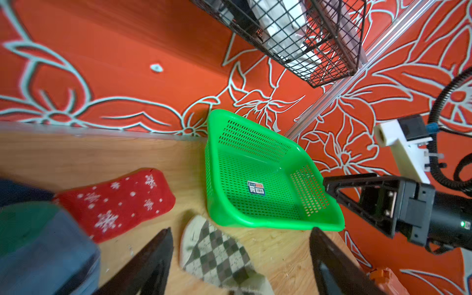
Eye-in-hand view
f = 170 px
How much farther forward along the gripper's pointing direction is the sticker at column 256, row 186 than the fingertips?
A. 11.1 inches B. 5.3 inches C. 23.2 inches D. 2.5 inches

A

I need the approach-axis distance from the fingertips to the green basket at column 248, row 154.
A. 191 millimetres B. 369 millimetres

B

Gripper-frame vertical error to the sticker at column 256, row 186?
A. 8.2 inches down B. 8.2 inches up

A

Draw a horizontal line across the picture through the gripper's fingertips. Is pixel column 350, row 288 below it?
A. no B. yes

B

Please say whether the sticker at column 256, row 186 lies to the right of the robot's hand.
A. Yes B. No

A

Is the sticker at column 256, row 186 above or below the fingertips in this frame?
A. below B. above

B

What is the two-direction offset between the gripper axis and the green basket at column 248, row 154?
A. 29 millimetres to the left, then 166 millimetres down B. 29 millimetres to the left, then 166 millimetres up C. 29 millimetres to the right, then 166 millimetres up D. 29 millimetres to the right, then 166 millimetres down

D

